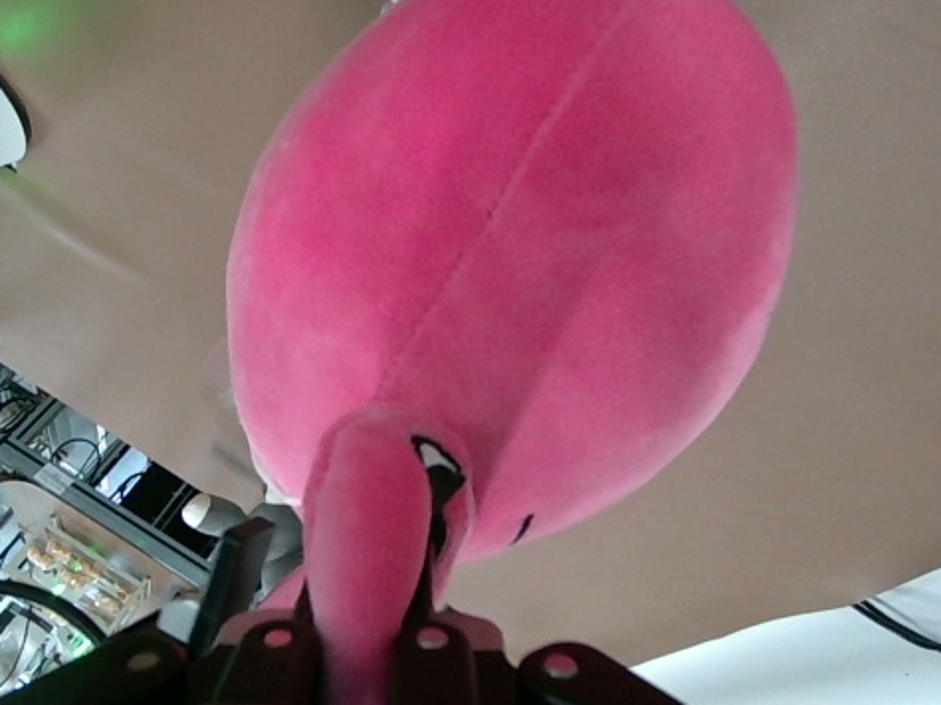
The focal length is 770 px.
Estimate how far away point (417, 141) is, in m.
0.16
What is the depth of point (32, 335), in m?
1.27
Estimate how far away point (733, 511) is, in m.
0.72
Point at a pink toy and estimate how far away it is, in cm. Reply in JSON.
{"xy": [510, 248], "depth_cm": 15.4}
